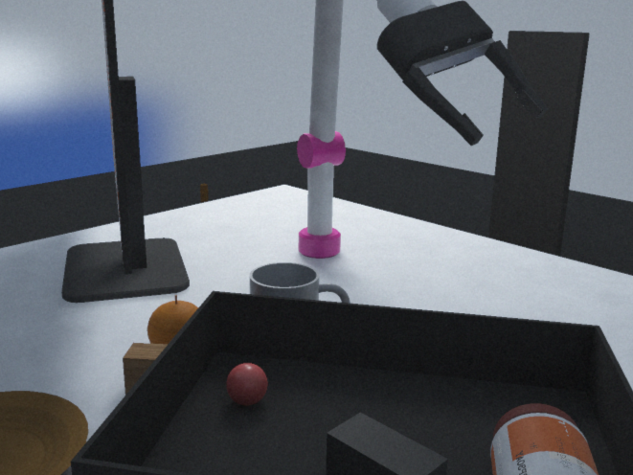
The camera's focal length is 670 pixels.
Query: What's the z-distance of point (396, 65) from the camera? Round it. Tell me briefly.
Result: The image puts point (396, 65) at a depth of 69cm.
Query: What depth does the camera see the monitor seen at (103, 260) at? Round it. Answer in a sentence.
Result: The camera's distance to the monitor seen at (103, 260) comes out to 100cm.
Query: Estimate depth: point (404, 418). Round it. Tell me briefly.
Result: Measured from the camera, point (404, 418) is 63cm away.
